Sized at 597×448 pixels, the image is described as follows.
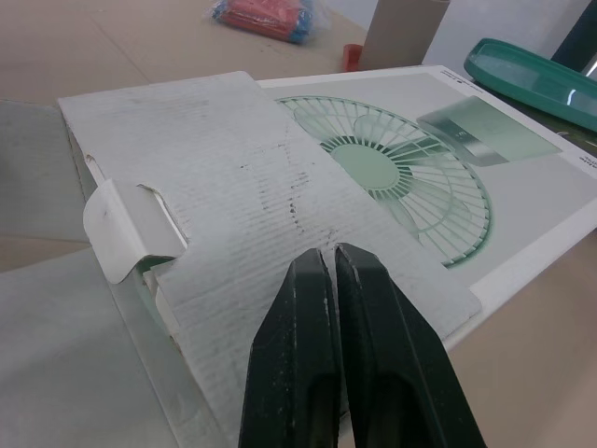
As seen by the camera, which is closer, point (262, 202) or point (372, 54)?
point (262, 202)

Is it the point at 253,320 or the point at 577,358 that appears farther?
the point at 577,358

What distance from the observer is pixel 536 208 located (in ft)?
0.510

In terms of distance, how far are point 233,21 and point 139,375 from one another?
41.8 centimetres

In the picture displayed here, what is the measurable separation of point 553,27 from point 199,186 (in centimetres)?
62.3

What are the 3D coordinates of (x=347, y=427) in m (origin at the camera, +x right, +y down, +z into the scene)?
(0.011, 0.045, 0.082)

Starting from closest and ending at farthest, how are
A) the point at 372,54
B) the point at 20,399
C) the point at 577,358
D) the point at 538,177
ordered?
the point at 20,399 < the point at 538,177 < the point at 577,358 < the point at 372,54

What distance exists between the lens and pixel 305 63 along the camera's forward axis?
418 millimetres

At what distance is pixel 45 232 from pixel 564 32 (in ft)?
2.169

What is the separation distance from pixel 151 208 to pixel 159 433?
89 millimetres

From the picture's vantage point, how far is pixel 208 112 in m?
0.151

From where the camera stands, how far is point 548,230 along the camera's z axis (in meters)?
0.147

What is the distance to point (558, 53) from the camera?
514 mm

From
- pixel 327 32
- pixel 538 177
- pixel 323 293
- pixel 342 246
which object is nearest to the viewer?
pixel 323 293

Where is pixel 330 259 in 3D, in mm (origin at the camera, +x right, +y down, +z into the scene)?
(10, 10, 111)

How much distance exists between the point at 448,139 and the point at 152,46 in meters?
0.311

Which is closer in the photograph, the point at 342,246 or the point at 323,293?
the point at 323,293

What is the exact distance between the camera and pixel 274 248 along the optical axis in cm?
10.8

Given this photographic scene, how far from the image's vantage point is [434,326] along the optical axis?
0.102 m

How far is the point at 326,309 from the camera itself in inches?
2.77

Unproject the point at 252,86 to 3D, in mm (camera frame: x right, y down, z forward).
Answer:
(-22, -65, 170)

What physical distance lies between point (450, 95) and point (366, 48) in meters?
0.207

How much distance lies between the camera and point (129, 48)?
0.344 metres
